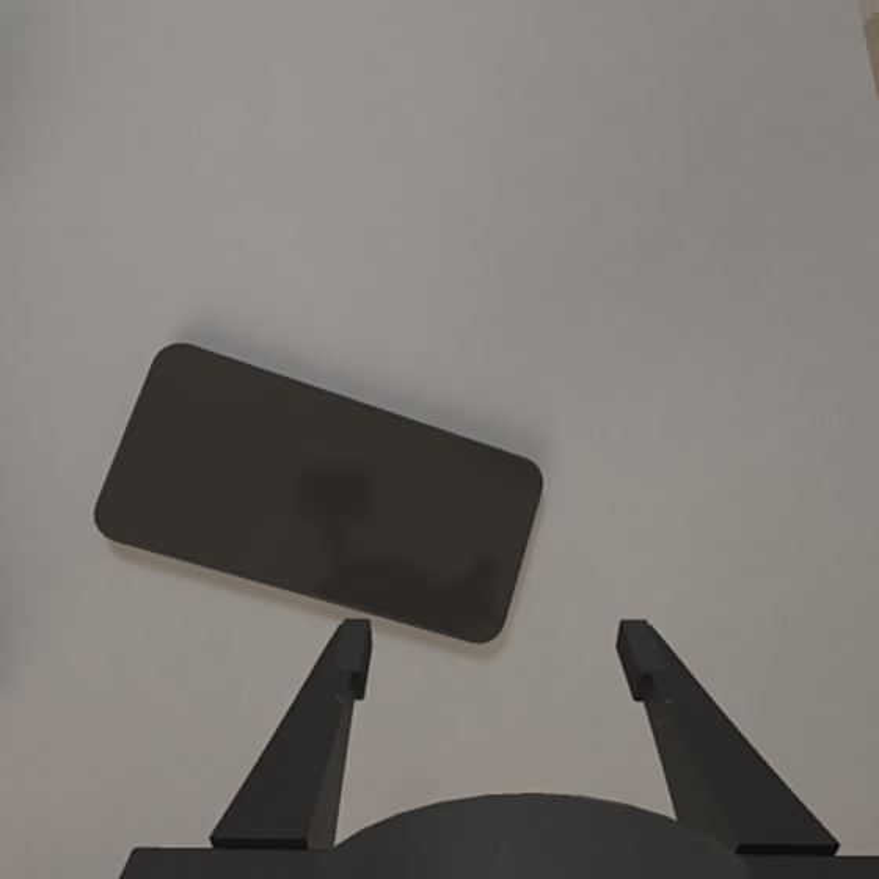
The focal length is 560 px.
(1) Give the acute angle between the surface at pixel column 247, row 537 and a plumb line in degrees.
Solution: 90
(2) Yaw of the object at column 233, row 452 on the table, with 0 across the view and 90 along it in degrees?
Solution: 18
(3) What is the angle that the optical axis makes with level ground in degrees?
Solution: 79
